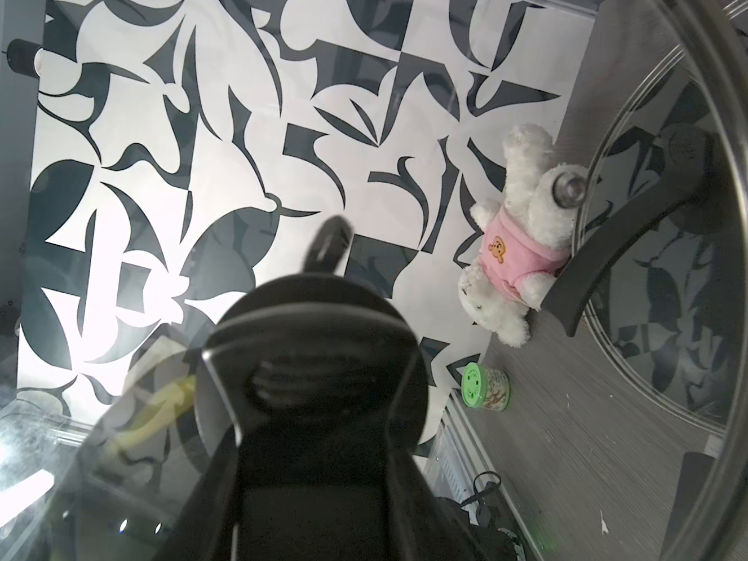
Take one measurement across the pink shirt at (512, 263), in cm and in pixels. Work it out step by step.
Actual size ~ 8.9 cm
Endpoints: (497, 289), (530, 237)
Apparent size = sqrt((530 - 497)**2 + (289 - 237)**2) = 62 px
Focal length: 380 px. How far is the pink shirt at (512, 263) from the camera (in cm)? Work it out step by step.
Depth = focal length * actual size / apparent size = 380 * 8.9 / 62 = 54.5 cm
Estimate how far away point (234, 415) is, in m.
0.085
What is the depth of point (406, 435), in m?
0.088
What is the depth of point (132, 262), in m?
0.750
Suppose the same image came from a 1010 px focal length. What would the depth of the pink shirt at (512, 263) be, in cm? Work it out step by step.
Depth = focal length * actual size / apparent size = 1010 * 8.9 / 62 = 145.0 cm
